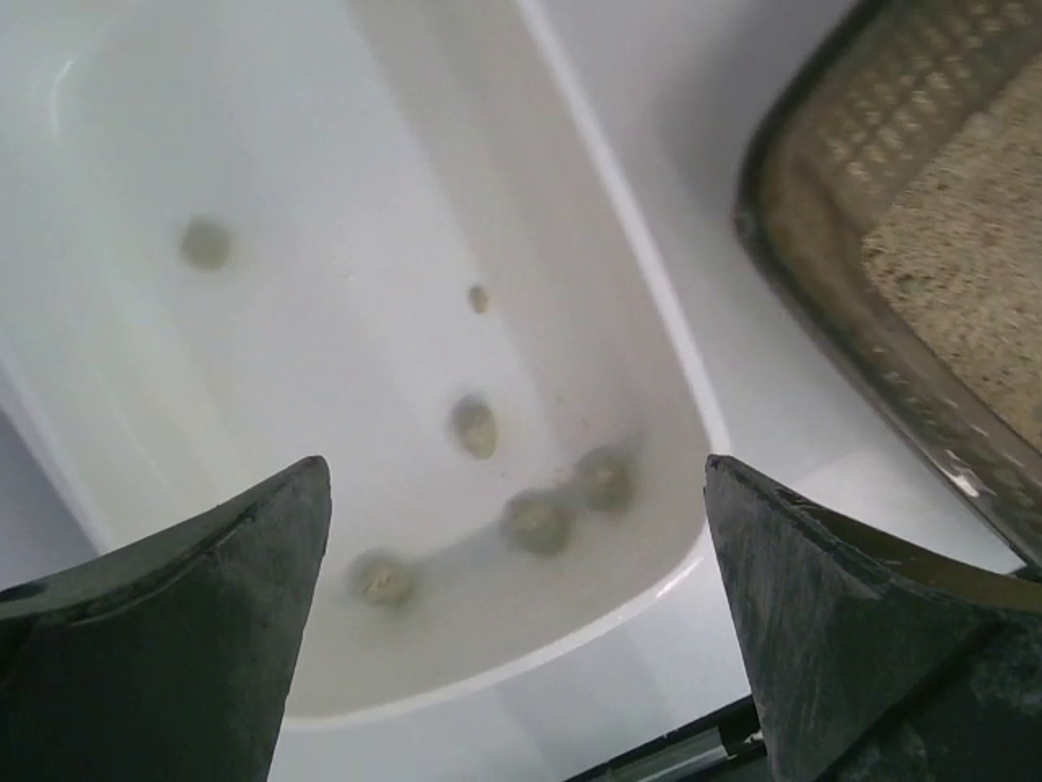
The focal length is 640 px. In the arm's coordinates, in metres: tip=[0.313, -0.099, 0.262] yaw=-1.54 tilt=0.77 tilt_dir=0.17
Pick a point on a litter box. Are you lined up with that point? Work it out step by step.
Litter box: pixel (912, 212)
Spot straight below the gripper: (576, 376)
Offset right in the picture ≈ 0.183 m
Offset up in the picture ≈ 0.091 m
Picture right, in the arm's axes = (cos(yaw), sin(yaw)) = (cos(-1.54), sin(-1.54)) = (0.031, -1.000)
Picture up, in the arm's axes = (-sin(yaw), cos(yaw)) = (1.000, 0.031)
Move = offset right * picture right + offset up * picture up = 0.183 * (0.031, -1.000) + 0.091 * (1.000, 0.031) = (0.097, -0.180) m
Goal = tip + move = (0.313, -0.099) + (0.097, -0.180) = (0.410, -0.279) m
Distance to move = sqrt(0.097^2 + (-0.180)^2) = 0.204 m
Lined up (within 0.02 m)? 0.204 >= 0.02, so no
